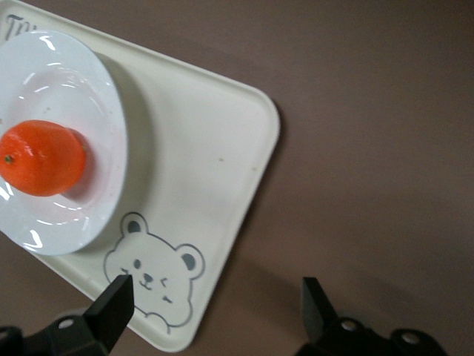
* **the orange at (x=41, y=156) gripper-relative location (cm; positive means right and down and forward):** -16.8, -6.9, +10.4
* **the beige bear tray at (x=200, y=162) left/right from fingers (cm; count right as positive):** -2.4
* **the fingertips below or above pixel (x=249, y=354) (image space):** above
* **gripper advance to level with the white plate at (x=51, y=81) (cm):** 16.6
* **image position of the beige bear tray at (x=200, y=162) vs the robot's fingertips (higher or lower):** higher
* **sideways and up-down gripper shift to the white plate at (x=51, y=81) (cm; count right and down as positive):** -19.2, -14.8
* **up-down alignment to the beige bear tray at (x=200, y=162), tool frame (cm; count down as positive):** -6.3
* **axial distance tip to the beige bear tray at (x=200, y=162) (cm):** 10.8
